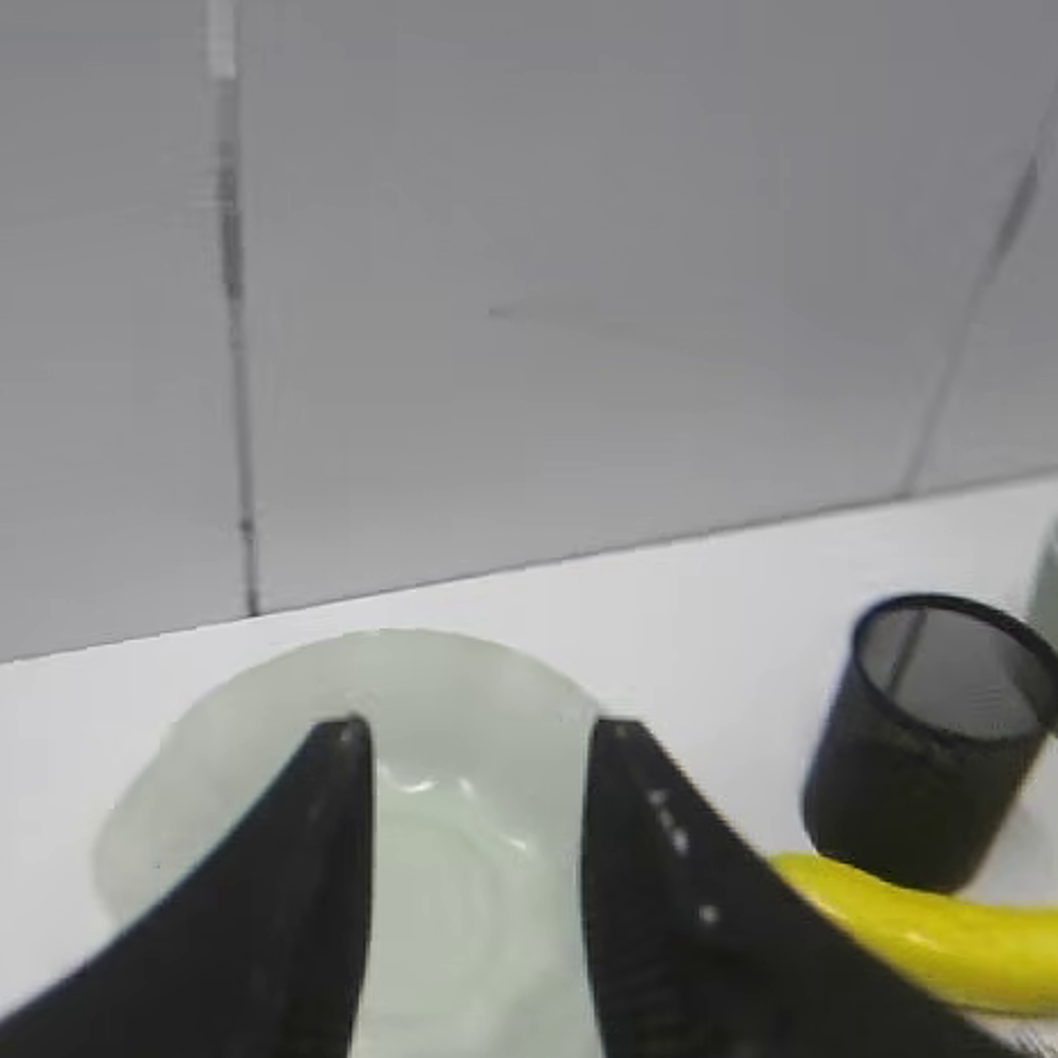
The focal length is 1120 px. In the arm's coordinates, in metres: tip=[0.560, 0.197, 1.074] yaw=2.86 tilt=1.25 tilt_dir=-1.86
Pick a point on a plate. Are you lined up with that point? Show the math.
Plate: pixel (204, 780)
Where the gripper would land if lowered straight down: below the picture
Gap right in the picture ≈ -0.098 m
Gap up in the picture ≈ 0.211 m
Picture right, in the arm's axes = (cos(yaw), sin(yaw)) = (cos(2.86), sin(2.86)) = (-0.961, 0.278)
Picture up, in the arm's axes = (-sin(yaw), cos(yaw)) = (-0.278, -0.961)
Move = gap right · picture right + gap up · picture up = -0.098 · (-0.961, 0.278) + 0.211 · (-0.278, -0.961) = (0.036, -0.230) m
Target = tip + move = (0.560, 0.197) + (0.036, -0.230) = (0.596, -0.033) m
Distance to move = √(0.036² + (-0.230)²) = 0.233 m
Lined up (within 0.02 m)? 0.233 ≥ 0.02, so no
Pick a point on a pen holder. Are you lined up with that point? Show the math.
Pen holder: pixel (928, 736)
Where the gripper would land if lowered straight down: below the picture
Gap right in the picture ≈ 0.177 m
Gap up in the picture ≈ 0.199 m
Picture right, in the arm's axes = (cos(yaw), sin(yaw)) = (cos(2.86), sin(2.86)) = (-0.961, 0.278)
Picture up, in the arm's axes = (-sin(yaw), cos(yaw)) = (-0.278, -0.961)
Move = gap right · picture right + gap up · picture up = 0.177 · (-0.961, 0.278) + 0.199 · (-0.278, -0.961) = (-0.225, -0.142) m
Target = tip + move = (0.560, 0.197) + (-0.225, -0.142) = (0.335, 0.055) m
Distance to move = √((-0.225)² + (-0.142)²) = 0.266 m
Lined up (within 0.02 m)? 0.266 ≥ 0.02, so no
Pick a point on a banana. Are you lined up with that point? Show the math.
Banana: pixel (967, 928)
Where the gripper would land if lowered straight down: below the picture
Gap right in the picture ≈ 0.191 m
Gap up in the picture ≈ 0.152 m
Picture right, in the arm's axes = (cos(yaw), sin(yaw)) = (cos(2.86), sin(2.86)) = (-0.961, 0.278)
Picture up, in the arm's axes = (-sin(yaw), cos(yaw)) = (-0.278, -0.961)
Move = gap right · picture right + gap up · picture up = 0.191 · (-0.961, 0.278) + 0.152 · (-0.278, -0.961) = (-0.226, -0.093) m
Target = tip + move = (0.560, 0.197) + (-0.226, -0.093) = (0.334, 0.104) m
Distance to move = √((-0.226)² + (-0.093)²) = 0.244 m
Lined up (within 0.02 m)? 0.244 ≥ 0.02, so no
